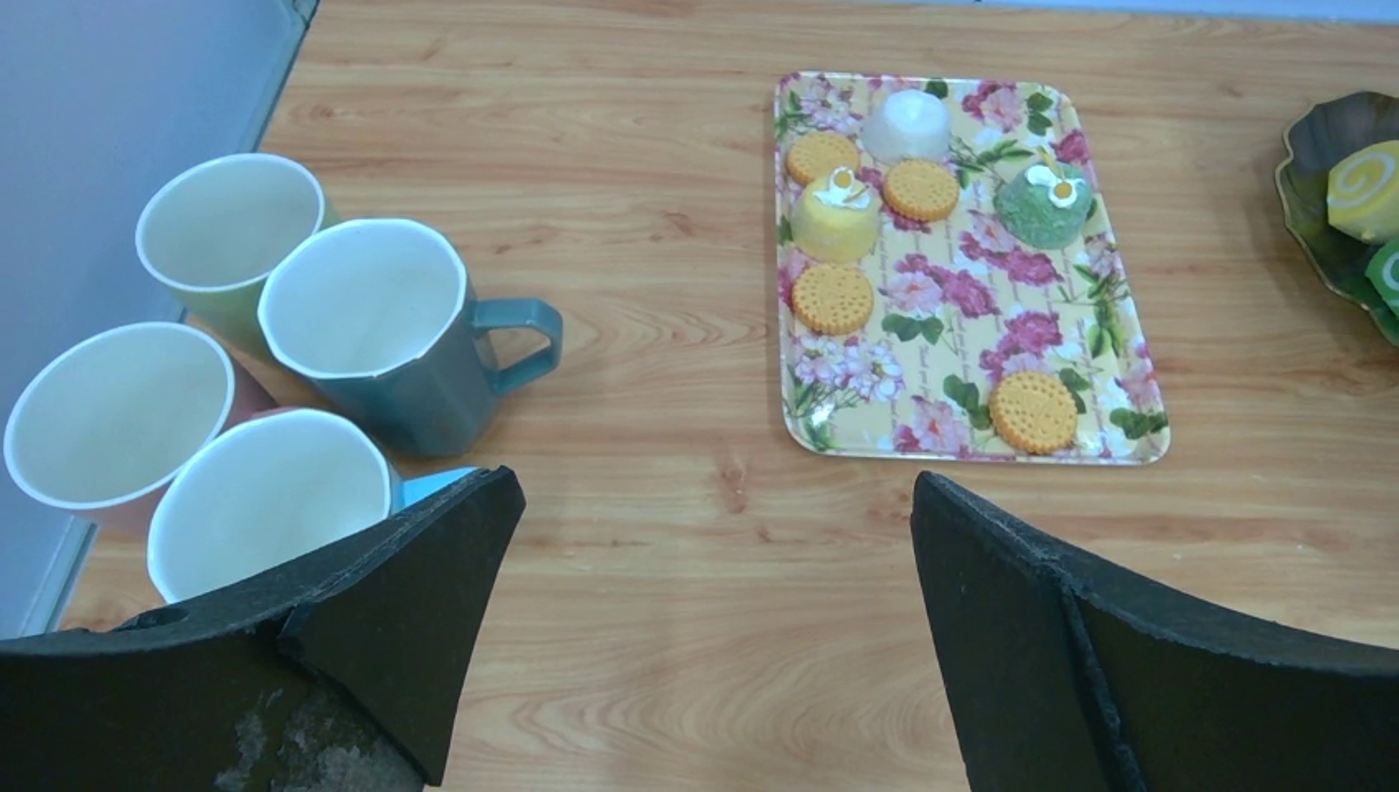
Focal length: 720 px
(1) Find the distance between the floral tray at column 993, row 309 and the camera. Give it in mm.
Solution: Roughly 432 mm.
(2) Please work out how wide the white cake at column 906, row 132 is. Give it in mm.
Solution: Close to 57 mm.
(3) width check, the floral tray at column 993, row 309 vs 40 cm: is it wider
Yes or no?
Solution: No.
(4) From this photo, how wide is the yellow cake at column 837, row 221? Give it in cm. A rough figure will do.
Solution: 5 cm wide.
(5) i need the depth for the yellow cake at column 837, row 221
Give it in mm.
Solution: Approximately 425 mm.
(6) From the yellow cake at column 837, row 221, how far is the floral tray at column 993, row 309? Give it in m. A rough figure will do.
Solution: Close to 0.11 m.
